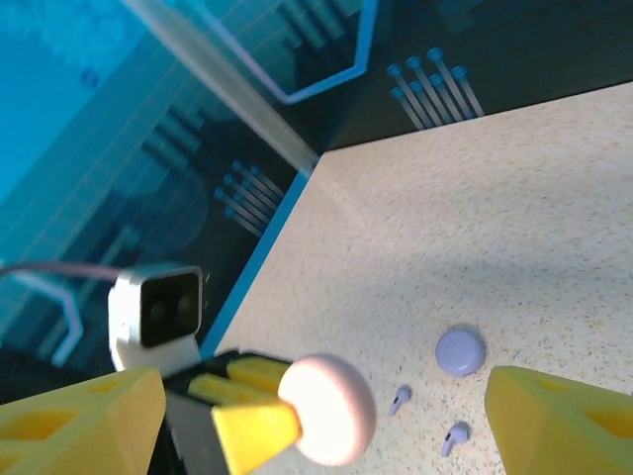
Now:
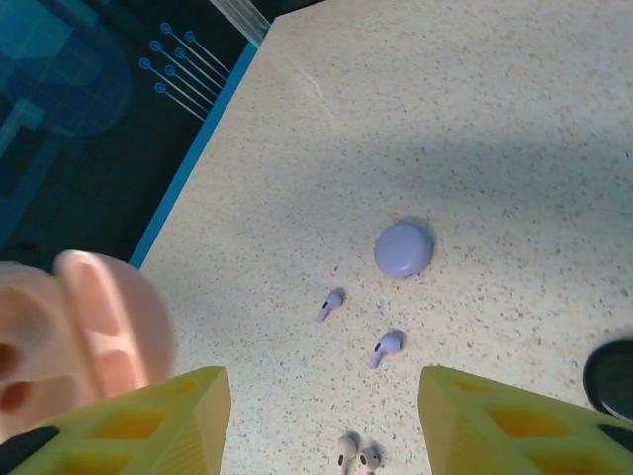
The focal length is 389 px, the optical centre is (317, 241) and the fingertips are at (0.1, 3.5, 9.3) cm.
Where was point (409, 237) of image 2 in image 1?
[465, 341]
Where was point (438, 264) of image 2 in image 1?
[491, 364]
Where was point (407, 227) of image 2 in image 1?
[462, 333]
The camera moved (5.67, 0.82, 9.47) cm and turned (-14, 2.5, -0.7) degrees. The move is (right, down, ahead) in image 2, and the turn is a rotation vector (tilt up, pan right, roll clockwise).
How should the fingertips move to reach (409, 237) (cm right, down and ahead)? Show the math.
Match in image 1: (465, 341)
Lens distortion: small
Without the rotation = (465, 341) rotated by (14, -2.5, 0.7) degrees = (441, 245)
Disparity in x = 441 - 409 = 32 px
Pixels from centre = 441 - 317 = 124 px
Depth = (focal length * move right - pixels from centre * move ahead) / disparity = (389 * 5.67 - 124 * 9.47) / 32 = (2205.63 - 1174.28) / 32 = 1031.35 / 32 = 32.2 cm
Right of the camera = (x - centre x) * depth / focal length = (409 - 317) * 32.2 / 389 = 7.6 cm
Down from the camera = (y - centre y) * depth / focal length = (237 - 241) * 32.2 / 389 = -0.3 cm
From the fingertips = (right, down, depth) - fingertips = (7.6, -0.3, 32.2) - (0.1, 3.5, 9.3) = (7.5, -3.8, 22.9) cm
Between the fingers? no
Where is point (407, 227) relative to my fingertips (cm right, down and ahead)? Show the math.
Match in image 1: (462, 333)
Lens distortion: small
Without the rotation = (462, 333) rotated by (14, -2.5, 0.7) degrees = (439, 237)
Disparity in x = 439 - 407 = 32 px
Pixels from centre = 439 - 317 = 122 px
Depth = (focal length * move right - pixels from centre * move ahead) / disparity = (389 * 5.67 - 122 * 9.47) / 32 = (2205.63 - 1155.34) / 32 = 1050.29 / 32 = 32.8 cm
Right of the camera = (x - centre x) * depth / focal length = (407 - 317) * 32.8 / 389 = 7.6 cm
Down from the camera = (y - centre y) * depth / focal length = (227 - 241) * 32.8 / 389 = -1.2 cm
From the fingertips = (right, down, depth) - fingertips = (7.6, -1.2, 32.8) - (0.1, 3.5, 9.3) = (7.5, -4.7, 23.5) cm
Between the fingers? no
